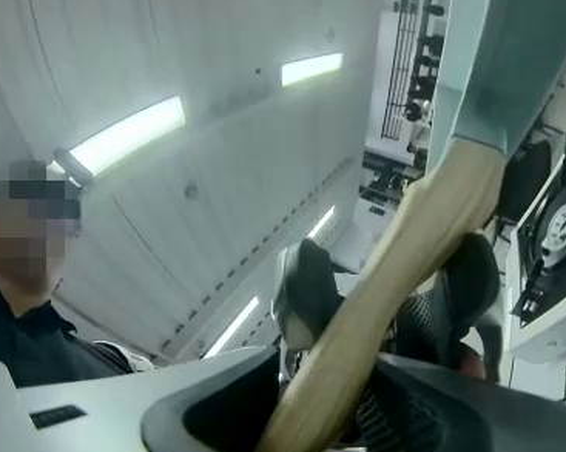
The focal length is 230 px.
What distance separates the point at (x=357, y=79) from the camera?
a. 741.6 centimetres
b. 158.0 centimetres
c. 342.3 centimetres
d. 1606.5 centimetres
c
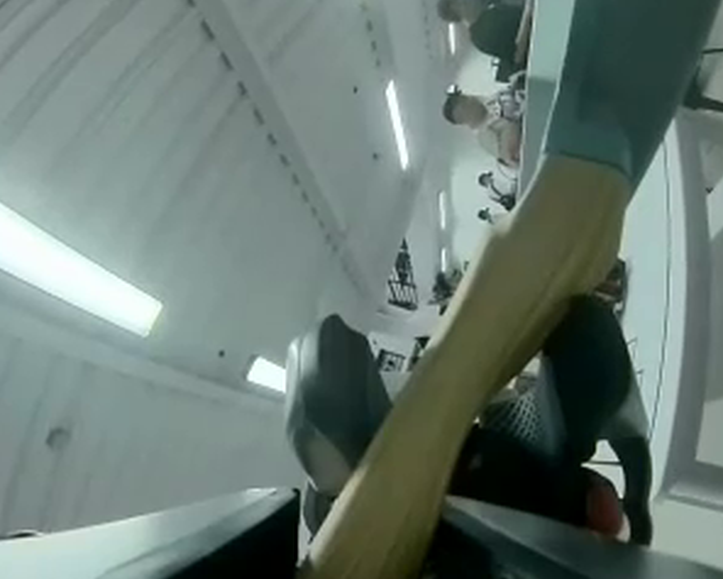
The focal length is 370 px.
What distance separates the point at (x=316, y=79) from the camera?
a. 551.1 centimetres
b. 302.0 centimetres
b
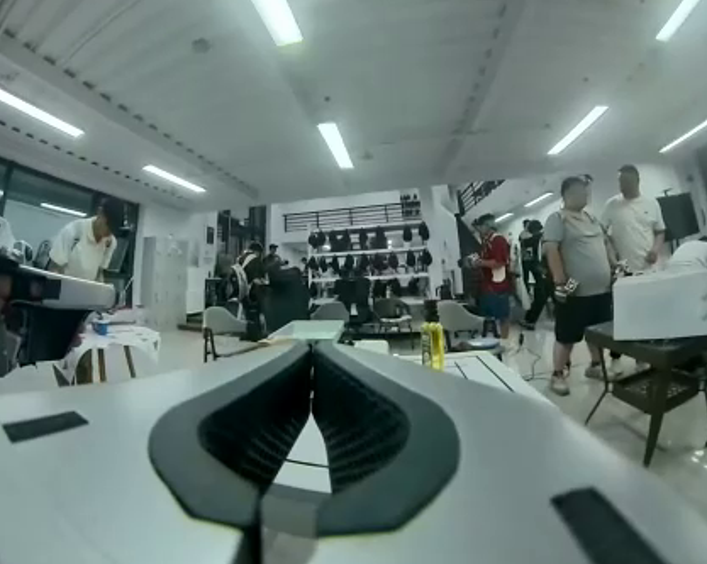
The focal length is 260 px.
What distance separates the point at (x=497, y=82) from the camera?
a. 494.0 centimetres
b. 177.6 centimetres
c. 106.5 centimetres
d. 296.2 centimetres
b
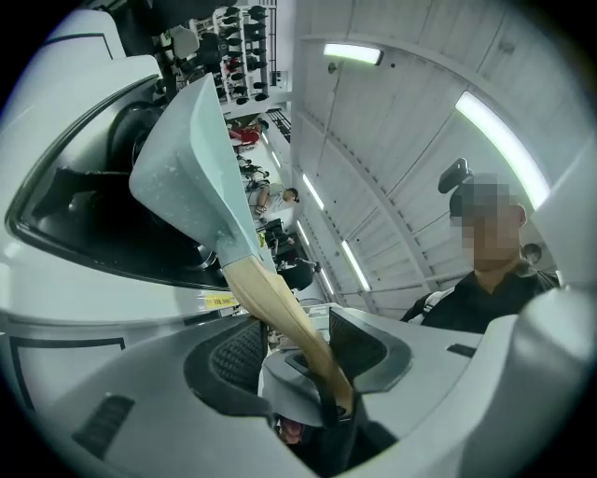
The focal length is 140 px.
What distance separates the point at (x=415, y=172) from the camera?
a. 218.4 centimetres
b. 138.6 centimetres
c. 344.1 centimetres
b
